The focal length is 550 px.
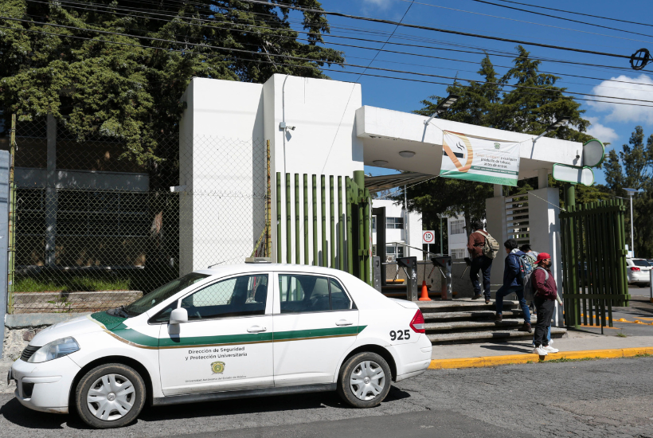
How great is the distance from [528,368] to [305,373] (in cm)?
448

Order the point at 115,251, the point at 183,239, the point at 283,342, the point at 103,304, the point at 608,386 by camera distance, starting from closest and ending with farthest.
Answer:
the point at 283,342
the point at 608,386
the point at 103,304
the point at 183,239
the point at 115,251

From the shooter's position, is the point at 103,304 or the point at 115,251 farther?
the point at 115,251

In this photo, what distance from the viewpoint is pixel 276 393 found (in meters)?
5.67

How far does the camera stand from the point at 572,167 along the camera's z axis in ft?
43.5

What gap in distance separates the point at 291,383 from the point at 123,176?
1130cm

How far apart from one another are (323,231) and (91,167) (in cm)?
813

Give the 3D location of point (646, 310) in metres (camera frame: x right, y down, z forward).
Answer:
(10.72, 3.06, 18.42)

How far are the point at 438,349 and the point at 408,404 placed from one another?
3557 millimetres

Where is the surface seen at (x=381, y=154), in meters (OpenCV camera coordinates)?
(1.31, -1.52, 13.03)

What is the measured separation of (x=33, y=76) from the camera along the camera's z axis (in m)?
10.3

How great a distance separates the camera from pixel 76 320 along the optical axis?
5766 millimetres

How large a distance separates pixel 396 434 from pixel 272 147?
21.4ft

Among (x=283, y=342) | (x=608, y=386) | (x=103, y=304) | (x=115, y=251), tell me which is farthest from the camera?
(x=115, y=251)

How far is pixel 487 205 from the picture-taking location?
15.4 m

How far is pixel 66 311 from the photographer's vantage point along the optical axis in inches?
338

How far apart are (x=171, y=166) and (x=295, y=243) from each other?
15.3ft

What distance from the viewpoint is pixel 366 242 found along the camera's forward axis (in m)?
10.1

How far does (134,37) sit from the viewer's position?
1294 cm

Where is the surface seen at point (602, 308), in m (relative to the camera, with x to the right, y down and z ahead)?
(5.88, 1.91, 11.71)

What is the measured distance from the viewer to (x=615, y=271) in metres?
11.2

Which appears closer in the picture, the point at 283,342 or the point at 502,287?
the point at 283,342

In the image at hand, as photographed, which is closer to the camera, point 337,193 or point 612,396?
point 612,396
